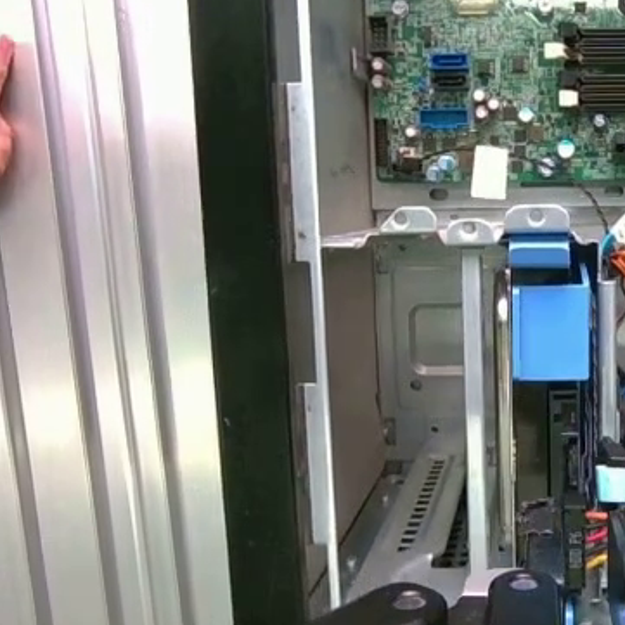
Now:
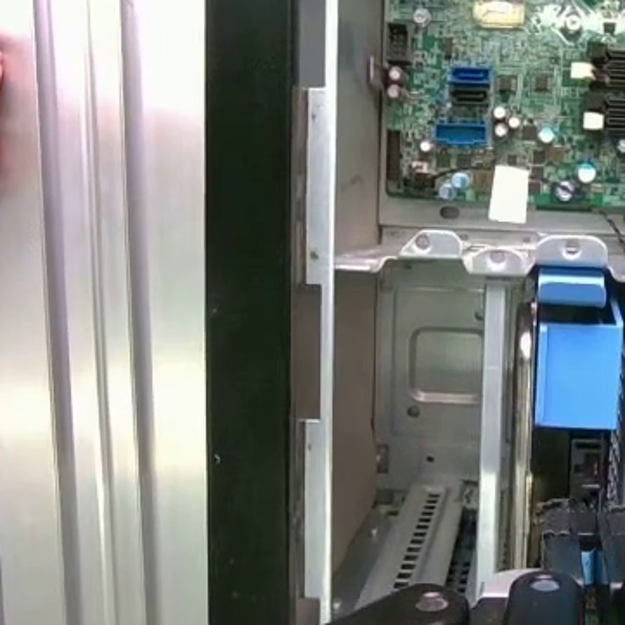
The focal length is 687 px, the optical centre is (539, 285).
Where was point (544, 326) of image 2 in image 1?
[516, 289]
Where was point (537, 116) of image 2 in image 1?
[516, 97]
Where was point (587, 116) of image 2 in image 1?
[562, 94]
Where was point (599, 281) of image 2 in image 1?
[564, 245]
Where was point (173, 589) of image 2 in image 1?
[202, 563]
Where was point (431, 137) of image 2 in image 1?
[416, 123]
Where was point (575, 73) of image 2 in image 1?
[549, 53]
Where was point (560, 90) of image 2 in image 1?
[536, 71]
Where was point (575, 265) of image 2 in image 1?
[541, 231]
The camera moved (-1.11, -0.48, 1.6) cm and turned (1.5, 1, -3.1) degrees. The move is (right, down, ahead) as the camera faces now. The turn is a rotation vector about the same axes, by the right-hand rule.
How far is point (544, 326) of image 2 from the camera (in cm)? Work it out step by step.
Same point in image 1: (516, 289)
Lens distortion: small
With the camera's turn undone = (516, 289) rotated by (-1.5, -1, 3.1) degrees = (503, 305)
Shift in x = 503 - 544 = -41 px
Pixels from centre = 503 - 539 = -36 px
Depth = (focal length × move right - pixels from centre × move ahead) / shift = (687 × (-1.11) - (-36) × 1.6) / (-41) = (-762.57 - (-57.6)) / (-41) = -704.97 / (-41) = 17.2 cm
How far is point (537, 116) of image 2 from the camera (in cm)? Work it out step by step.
Same point in image 1: (516, 97)
Lens distortion: small
With the camera's turn undone = (516, 97) rotated by (-1.5, -1, 3.1) degrees = (514, 115)
Shift in x = 514 - 537 = -23 px
Pixels from centre = 514 - 539 = -25 px
Depth = (focal length × move right - pixels from centre × move ahead) / shift = (687 × (-1.11) - (-25) × 1.6) / (-23) = (-762.57 - (-40)) / (-23) = -722.57 / (-23) = 31.4 cm
